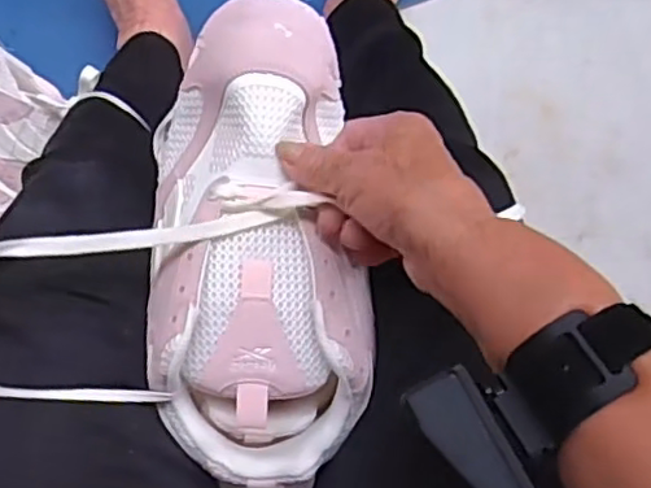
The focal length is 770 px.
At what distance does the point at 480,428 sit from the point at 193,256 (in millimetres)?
167

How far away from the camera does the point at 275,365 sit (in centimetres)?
38.5

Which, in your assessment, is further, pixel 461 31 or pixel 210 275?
pixel 461 31

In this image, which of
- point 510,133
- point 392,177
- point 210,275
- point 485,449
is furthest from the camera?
point 510,133

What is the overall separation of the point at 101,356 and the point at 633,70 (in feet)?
2.171

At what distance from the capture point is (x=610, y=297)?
0.980 feet

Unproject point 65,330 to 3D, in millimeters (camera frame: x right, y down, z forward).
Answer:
(-129, 43, 380)

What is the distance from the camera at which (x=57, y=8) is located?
809mm

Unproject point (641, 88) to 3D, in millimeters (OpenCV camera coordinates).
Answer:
(332, -163, 820)

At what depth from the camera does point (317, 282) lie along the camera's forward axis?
392 millimetres

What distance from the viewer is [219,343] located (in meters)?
0.386

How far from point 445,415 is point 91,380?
185mm

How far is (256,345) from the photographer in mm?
385

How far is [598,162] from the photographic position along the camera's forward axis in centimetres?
80.1

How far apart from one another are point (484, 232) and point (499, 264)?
16mm

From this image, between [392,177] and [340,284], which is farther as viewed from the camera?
[340,284]

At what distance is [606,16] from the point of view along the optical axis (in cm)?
82.8

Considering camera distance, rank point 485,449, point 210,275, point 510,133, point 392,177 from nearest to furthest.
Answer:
point 485,449 < point 392,177 < point 210,275 < point 510,133

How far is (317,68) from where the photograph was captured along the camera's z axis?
42.3cm

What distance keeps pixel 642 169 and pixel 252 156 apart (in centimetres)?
54.2

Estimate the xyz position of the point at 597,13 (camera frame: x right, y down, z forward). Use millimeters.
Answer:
(289, -245, 828)

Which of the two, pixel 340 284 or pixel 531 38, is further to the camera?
pixel 531 38

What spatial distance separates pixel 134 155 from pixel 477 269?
0.865 ft
